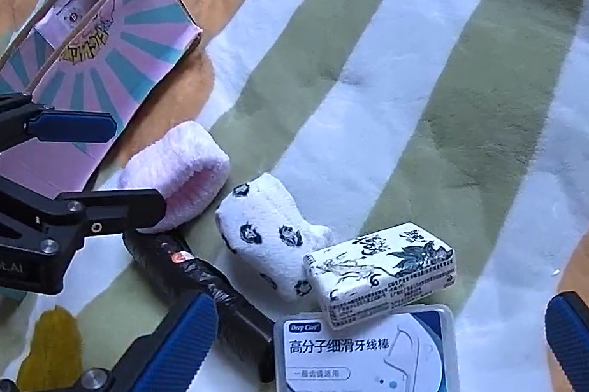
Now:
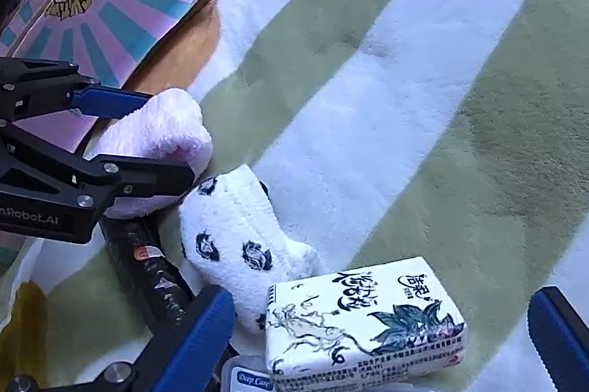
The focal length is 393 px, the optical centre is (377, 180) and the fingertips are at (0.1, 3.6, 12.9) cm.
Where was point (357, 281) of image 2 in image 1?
[370, 240]
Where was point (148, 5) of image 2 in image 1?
[147, 51]
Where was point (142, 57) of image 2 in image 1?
[143, 98]
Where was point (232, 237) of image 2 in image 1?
[270, 224]
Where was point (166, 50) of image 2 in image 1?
[164, 91]
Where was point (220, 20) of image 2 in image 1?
[211, 64]
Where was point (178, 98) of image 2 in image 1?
[195, 129]
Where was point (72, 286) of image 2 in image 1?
[102, 303]
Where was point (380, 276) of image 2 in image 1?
[386, 235]
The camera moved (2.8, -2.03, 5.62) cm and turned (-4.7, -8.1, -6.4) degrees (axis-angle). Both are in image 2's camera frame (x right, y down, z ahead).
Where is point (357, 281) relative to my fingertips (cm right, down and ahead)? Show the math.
In image 1: (370, 240)
Lens distortion: small
With the camera's turn undone = (370, 240) rotated by (4.7, 8.1, 6.4) degrees = (421, 210)
Disparity in y = 210 - 281 = -71 px
Pixels from centre = 210 - 180 = 30 px
Depth = (focal length * move down - pixels from centre * move ahead) / disparity = (393 * (-2.03) - 30 * 5.62) / (-71) = (-797.79 - 168.6) / (-71) = -966.39 / (-71) = 13.6 cm
Right of the camera = (x - centre x) * depth / focal length = (357 - 377) * 13.6 / 393 = -0.7 cm
Down from the camera = (y - centre y) * depth / focal length = (281 - 180) * 13.6 / 393 = 3.5 cm
From the fingertips = (right, down, depth) - fingertips = (-0.7, 3.5, 13.6) - (0.1, 3.6, 12.9) = (-0.8, -0.1, 0.7) cm
Would closing now pinch that exact spot? maybe
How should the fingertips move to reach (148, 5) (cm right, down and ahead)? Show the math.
In image 1: (147, 51)
Lens distortion: too large to triangulate
Depth by eye ≈ 22.3 cm
Right of the camera ≈ -16.2 cm
Down from the camera ≈ -12.4 cm
From the fingertips = (right, down, depth) - fingertips = (-16.2, -12.4, 22.3) - (0.1, 3.6, 12.9) = (-16.3, -16.0, 9.4) cm
Would closing now pinch that exact spot? no
